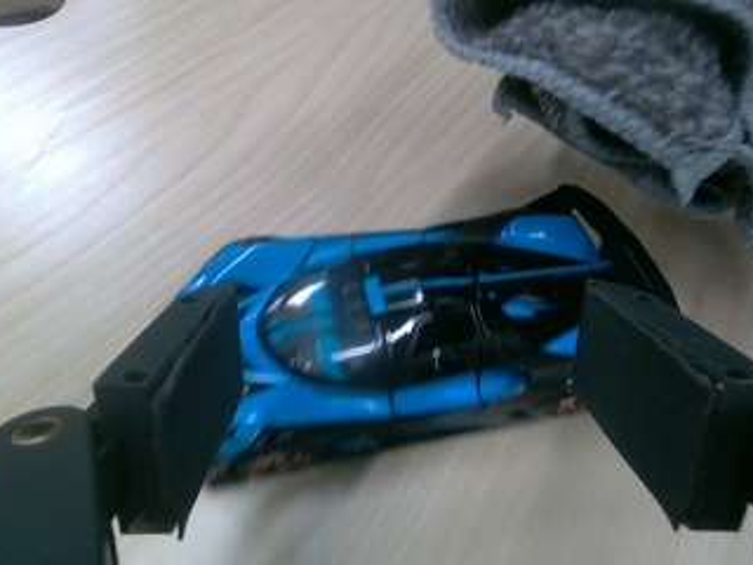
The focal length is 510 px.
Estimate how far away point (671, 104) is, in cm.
11.5
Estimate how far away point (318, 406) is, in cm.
13.0
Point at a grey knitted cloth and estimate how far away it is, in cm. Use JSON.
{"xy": [631, 74], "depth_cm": 11.7}
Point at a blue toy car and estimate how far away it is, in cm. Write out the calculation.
Position in the image: (410, 326)
Edge pixels: (417, 233), (450, 432)
Size in the image = sqrt((450 - 417)^2 + (432 - 233)^2) = 202 px
True size ≈ 6.0 cm
Depth = focal length * true size / size in the image = 510 * 6.0 / 202 = 15.1 cm
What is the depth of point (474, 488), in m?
0.145
